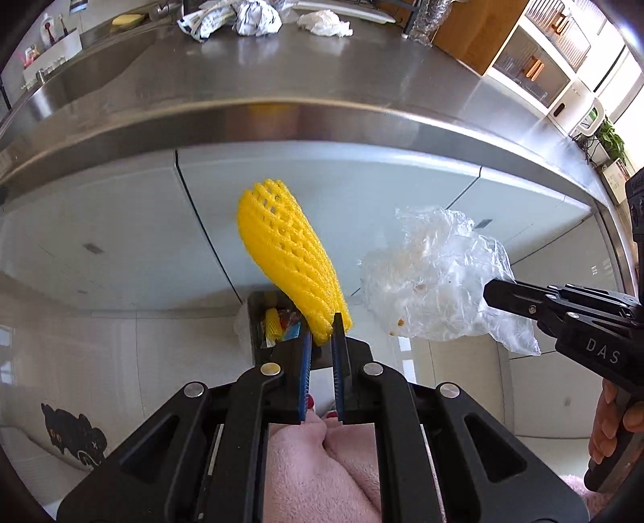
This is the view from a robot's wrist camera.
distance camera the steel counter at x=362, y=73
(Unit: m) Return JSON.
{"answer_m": 0.184}
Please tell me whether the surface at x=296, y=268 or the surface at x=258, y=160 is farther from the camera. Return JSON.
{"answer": "surface at x=258, y=160"}
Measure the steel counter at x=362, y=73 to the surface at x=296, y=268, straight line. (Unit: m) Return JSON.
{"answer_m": 0.202}
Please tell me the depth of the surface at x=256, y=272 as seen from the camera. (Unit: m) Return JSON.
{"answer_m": 0.495}
